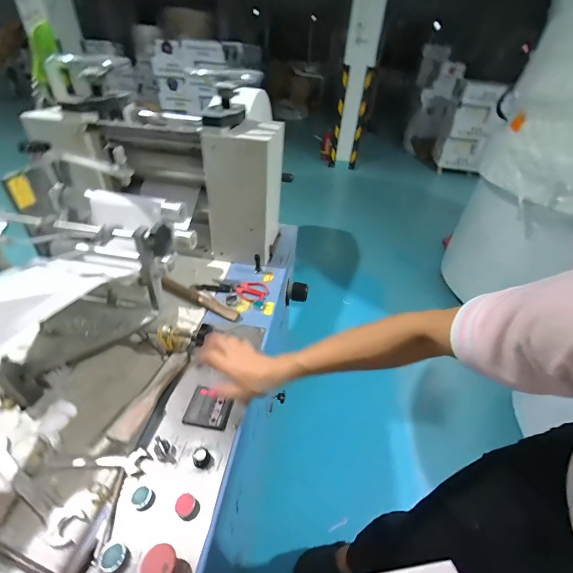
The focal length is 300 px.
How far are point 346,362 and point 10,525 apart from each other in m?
0.495

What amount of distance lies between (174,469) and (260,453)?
97.8cm

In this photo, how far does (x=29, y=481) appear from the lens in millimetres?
433

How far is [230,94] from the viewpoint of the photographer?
74.8 cm

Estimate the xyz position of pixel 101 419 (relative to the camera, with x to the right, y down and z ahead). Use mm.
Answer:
(-316, 227, 509)

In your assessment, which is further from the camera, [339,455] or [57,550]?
[339,455]

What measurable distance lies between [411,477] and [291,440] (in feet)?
1.654

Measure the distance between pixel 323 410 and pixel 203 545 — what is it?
1011 millimetres

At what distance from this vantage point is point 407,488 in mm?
1196

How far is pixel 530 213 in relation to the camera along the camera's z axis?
1.119 meters

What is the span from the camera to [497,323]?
25.5cm

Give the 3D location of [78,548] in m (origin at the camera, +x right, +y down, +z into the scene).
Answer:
(-0.265, 0.334, 0.380)

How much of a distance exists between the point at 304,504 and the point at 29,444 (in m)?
1.134

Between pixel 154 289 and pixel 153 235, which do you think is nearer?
pixel 153 235

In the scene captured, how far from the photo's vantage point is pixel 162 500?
42.8 centimetres

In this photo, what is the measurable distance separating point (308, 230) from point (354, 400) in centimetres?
154.4

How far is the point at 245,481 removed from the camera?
4.166 ft

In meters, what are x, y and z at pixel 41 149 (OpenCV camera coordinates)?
(-0.532, -0.298, 0.649)

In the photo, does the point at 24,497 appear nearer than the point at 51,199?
Yes

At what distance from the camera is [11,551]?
0.373 metres

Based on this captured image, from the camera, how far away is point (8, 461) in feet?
1.477

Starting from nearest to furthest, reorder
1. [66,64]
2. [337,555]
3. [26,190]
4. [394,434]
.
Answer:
[26,190] < [66,64] < [337,555] < [394,434]

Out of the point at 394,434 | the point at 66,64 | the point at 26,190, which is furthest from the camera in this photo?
the point at 394,434
